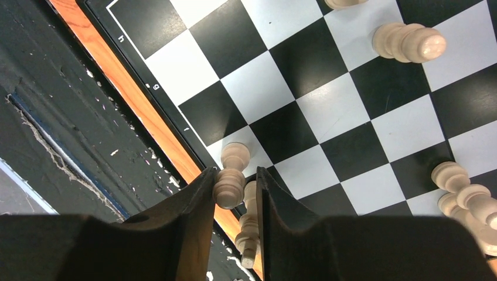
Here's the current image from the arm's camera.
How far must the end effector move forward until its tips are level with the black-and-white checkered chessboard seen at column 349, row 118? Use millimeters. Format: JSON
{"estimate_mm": 21}
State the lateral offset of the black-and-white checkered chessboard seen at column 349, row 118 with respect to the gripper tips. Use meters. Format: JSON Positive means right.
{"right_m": 0.065}
